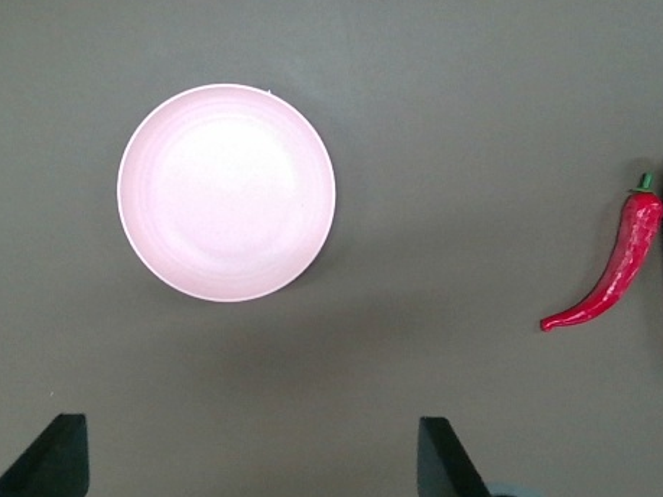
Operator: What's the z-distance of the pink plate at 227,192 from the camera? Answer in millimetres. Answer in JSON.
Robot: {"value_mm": 516}
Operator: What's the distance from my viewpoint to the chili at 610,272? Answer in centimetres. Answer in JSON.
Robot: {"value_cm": 55.1}
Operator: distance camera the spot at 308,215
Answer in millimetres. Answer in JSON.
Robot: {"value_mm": 518}
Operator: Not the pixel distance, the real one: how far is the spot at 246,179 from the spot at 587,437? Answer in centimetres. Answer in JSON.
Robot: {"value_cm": 42.3}
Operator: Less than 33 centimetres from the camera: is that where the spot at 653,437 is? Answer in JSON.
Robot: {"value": false}
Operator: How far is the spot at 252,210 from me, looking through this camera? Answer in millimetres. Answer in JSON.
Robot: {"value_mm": 518}
